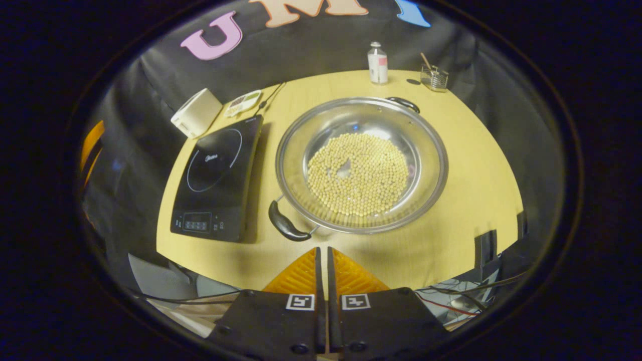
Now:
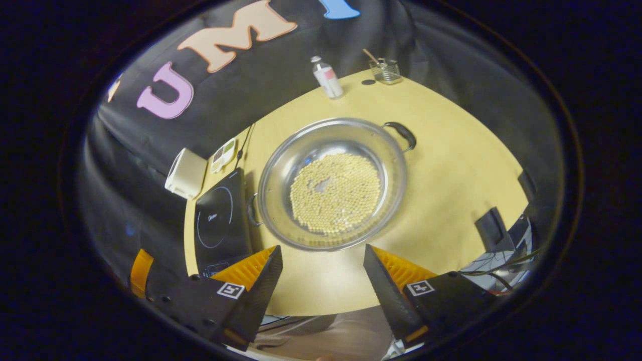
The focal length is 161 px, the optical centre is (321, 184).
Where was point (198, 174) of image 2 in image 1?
[210, 115]
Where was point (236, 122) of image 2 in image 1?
[268, 77]
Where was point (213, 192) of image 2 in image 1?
[221, 134]
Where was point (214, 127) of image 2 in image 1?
[244, 75]
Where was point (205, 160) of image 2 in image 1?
[221, 104]
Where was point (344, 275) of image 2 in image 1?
hidden
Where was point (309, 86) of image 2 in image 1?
[355, 66]
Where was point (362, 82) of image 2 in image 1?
[407, 80]
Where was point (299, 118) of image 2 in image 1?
[336, 90]
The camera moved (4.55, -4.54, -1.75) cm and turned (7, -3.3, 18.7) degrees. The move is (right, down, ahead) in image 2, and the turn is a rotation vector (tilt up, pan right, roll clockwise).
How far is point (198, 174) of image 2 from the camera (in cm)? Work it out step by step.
Same point in image 1: (210, 115)
Lens distortion: too large to triangulate
Depth ~ 60.5 cm
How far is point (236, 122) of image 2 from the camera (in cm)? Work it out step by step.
Same point in image 1: (268, 77)
Lens distortion: too large to triangulate
Depth ~ 60.5 cm
